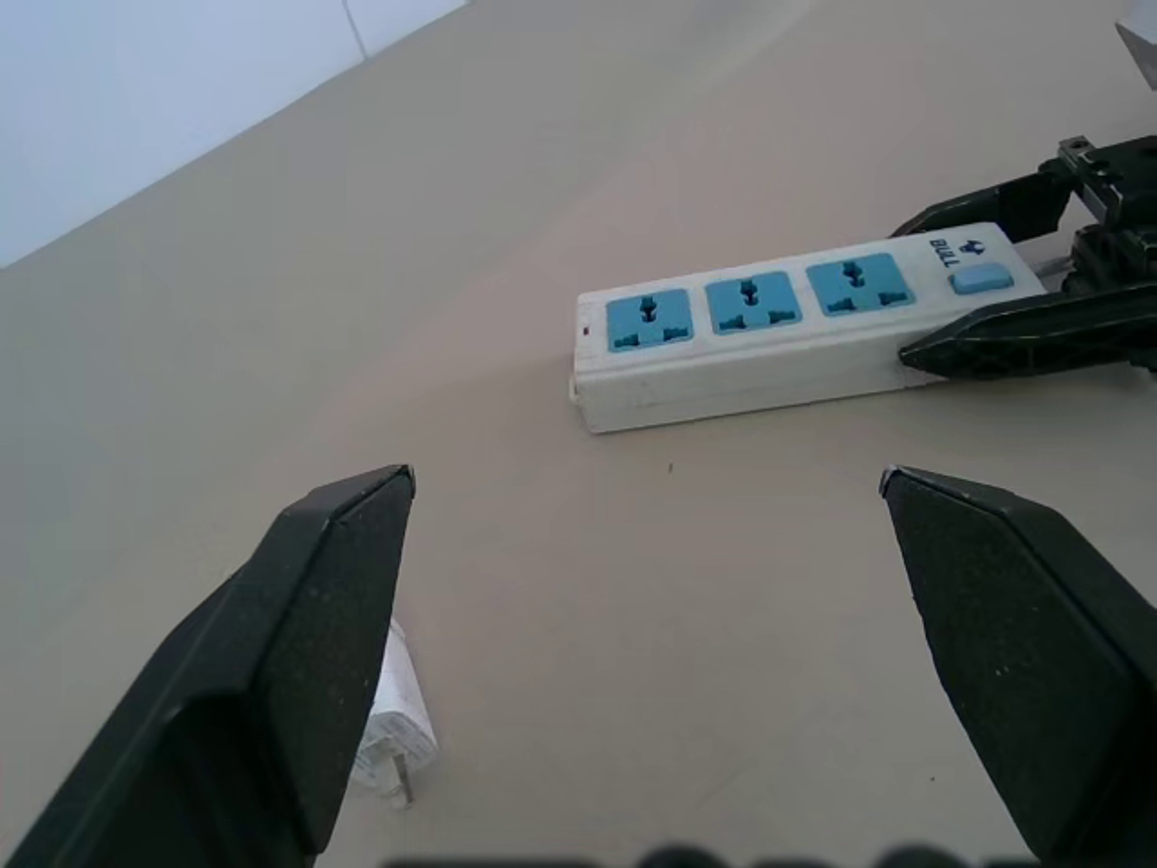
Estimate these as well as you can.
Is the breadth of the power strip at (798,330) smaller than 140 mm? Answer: yes
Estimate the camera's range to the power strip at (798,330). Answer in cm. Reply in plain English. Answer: The power strip at (798,330) has a depth from the camera of 26.2 cm.
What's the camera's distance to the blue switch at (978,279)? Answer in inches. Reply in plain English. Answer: The blue switch at (978,279) lies at roughly 10.0 in from the camera.
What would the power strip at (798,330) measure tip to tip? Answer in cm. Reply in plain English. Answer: At full length, the power strip at (798,330) measures close to 17.0 cm.
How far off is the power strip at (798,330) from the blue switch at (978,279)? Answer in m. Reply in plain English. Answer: The segment joining the blue switch at (978,279) and the power strip at (798,330) has a length of 0.066 m.
